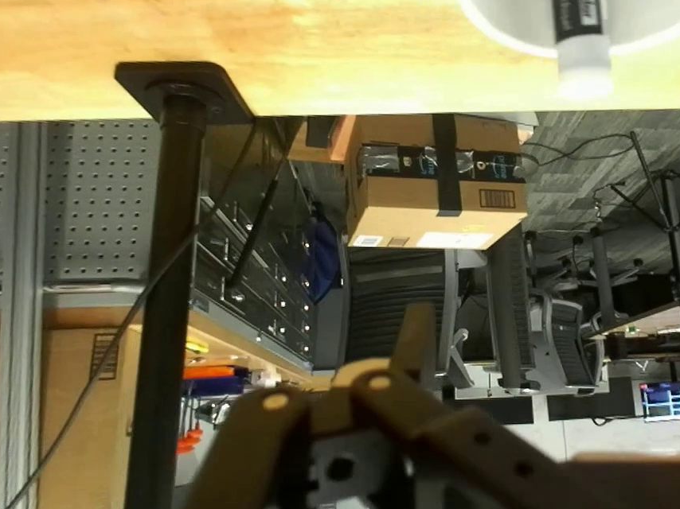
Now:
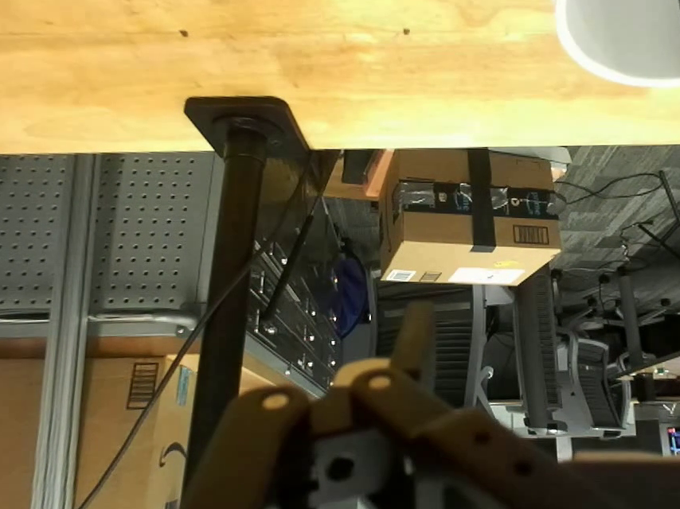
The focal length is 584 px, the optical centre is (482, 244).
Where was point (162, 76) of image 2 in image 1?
[87, 40]
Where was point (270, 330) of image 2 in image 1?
[237, 297]
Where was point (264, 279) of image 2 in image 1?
[229, 246]
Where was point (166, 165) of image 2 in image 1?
[119, 130]
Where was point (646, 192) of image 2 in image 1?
[618, 153]
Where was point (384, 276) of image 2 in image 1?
[351, 242]
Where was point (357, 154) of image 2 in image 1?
[316, 118]
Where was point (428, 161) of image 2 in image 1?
[392, 124]
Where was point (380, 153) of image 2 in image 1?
[341, 117]
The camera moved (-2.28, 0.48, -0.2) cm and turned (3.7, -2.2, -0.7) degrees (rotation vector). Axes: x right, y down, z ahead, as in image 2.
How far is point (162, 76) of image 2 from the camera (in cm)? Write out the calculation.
In image 1: (87, 40)
Lens distortion: small
Corrected for the turn = (87, 40) rotated by (-3.7, 2.2, 0.7) degrees = (128, 81)
Disparity in x = 128 - 162 = -34 px
Pixels from centre = 128 - 482 = -354 px
Depth = (focal length * move right - pixels from centre * move ahead) / disparity = (584 * (-2.28) - (-354) * (-0.2)) / (-34) = (-1331.52 - 70.8) / (-34) = -1402.32 / (-34) = 41.2 cm
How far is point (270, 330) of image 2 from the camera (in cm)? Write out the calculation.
In image 1: (237, 297)
Lens distortion: small
Corrected for the turn = (237, 297) rotated by (-3.7, 2.2, 0.7) degrees = (260, 331)
Disparity in x = 260 - 270 = -10 px
Pixels from centre = 260 - 482 = -222 px
Depth = (focal length * move right - pixels from centre * move ahead) / disparity = (584 * (-2.28) - (-222) * (-0.2)) / (-10) = (-1331.52 - 44.4) / (-10) = -1375.92 / (-10) = 137.6 cm
